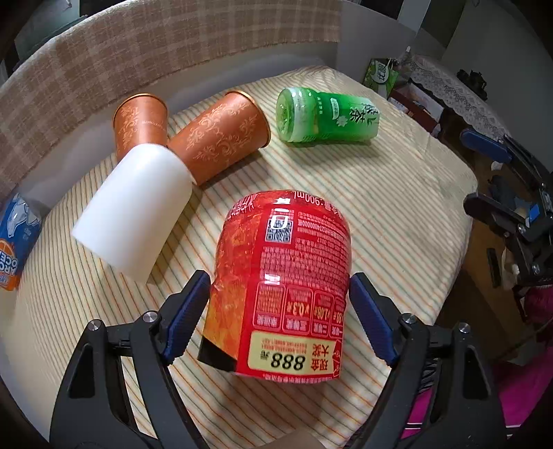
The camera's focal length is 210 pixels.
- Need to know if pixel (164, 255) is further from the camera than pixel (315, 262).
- Yes
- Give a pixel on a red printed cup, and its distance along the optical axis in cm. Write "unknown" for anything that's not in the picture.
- (282, 276), 8.6 cm
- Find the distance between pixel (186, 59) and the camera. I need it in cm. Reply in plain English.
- Estimated at 21.4 cm.
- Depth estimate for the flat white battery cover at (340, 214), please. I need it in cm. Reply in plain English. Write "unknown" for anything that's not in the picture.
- unknown
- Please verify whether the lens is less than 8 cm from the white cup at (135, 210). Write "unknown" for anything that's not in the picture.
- No
